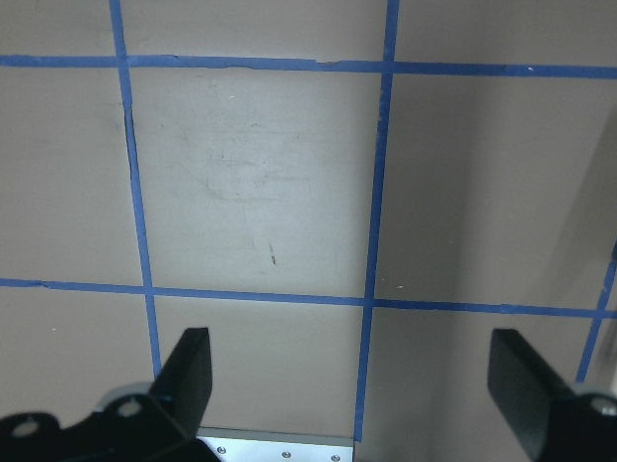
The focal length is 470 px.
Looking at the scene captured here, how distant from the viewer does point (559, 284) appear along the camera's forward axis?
1.539 ft

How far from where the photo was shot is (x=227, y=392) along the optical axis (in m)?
0.551

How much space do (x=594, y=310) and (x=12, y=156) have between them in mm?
610

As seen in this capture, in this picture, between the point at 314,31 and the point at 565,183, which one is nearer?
the point at 314,31

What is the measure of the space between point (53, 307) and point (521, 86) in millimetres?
533

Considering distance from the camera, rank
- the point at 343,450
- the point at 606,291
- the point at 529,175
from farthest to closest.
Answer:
the point at 343,450 > the point at 606,291 > the point at 529,175

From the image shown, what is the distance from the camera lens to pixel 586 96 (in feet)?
1.320

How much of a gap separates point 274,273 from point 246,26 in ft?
0.786

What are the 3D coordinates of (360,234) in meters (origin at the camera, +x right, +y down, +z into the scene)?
(0.052, 0.004, 0.466)

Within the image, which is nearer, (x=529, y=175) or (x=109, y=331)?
(x=529, y=175)

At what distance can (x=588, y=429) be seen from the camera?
0.095 meters

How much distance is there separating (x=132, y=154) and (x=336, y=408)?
362 mm

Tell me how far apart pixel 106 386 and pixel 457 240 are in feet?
1.442

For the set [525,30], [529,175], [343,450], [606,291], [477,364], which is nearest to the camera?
[525,30]

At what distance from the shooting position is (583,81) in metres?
0.398

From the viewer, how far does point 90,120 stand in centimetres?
44.5

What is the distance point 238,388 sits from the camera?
1.797 feet

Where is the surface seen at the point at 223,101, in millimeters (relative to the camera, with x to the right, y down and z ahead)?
(-78, -119, 429)

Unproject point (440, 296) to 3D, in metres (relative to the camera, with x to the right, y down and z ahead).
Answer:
(0.138, 0.069, 0.484)

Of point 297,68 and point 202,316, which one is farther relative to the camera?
point 202,316

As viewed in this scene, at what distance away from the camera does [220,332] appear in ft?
1.709

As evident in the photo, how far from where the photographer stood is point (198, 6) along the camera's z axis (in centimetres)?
40.1

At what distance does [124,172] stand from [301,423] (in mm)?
351
